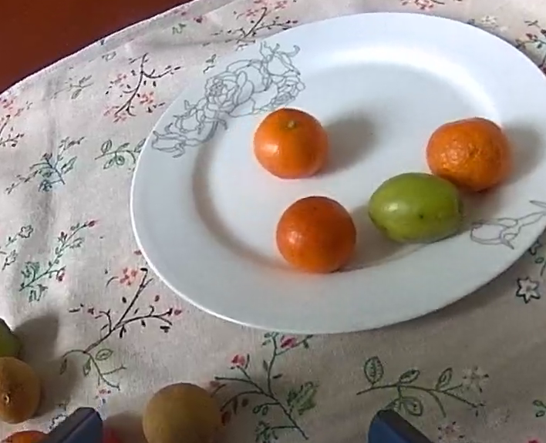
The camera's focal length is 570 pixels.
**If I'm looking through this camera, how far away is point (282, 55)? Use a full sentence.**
From the lens, point (282, 55) is about 32.2 centimetres away.

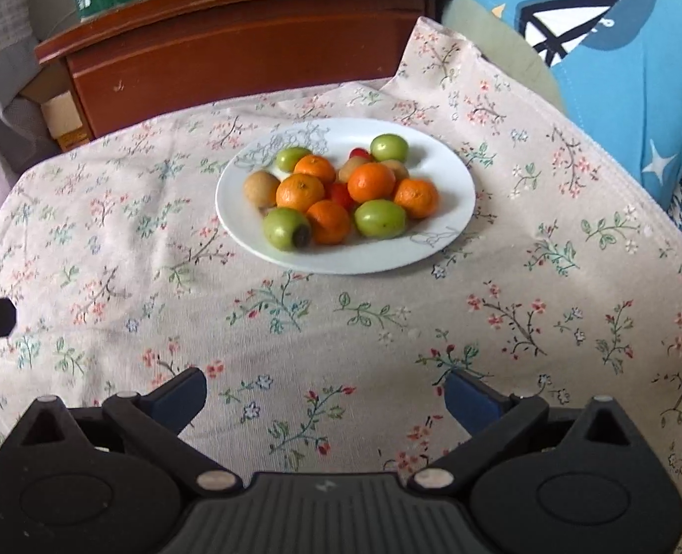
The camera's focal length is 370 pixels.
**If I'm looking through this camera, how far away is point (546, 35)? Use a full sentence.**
From the lens, point (546, 35) is about 20.0 centimetres away.

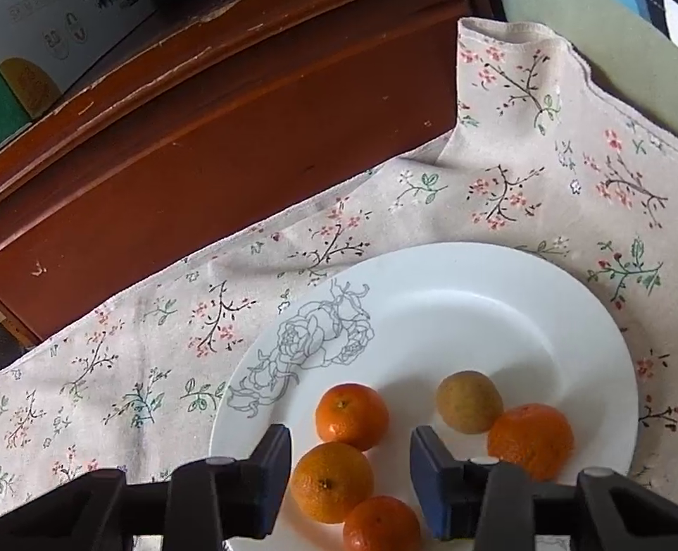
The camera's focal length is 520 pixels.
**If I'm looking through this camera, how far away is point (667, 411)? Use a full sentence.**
From the lens, point (667, 411) is about 18.9 centimetres away.

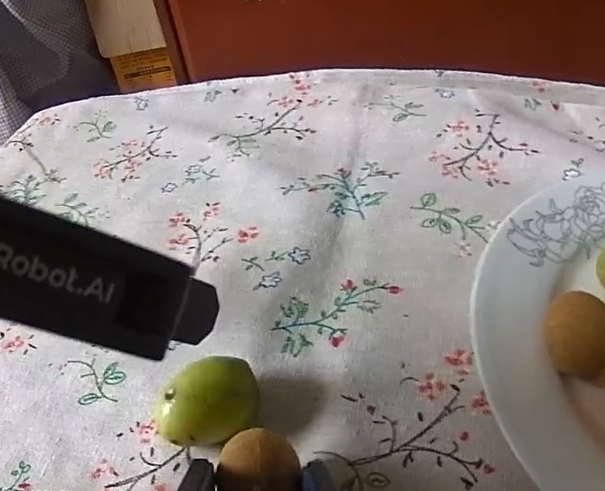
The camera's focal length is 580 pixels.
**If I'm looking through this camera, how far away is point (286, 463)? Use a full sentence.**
From the lens, point (286, 463) is about 13.1 centimetres away.

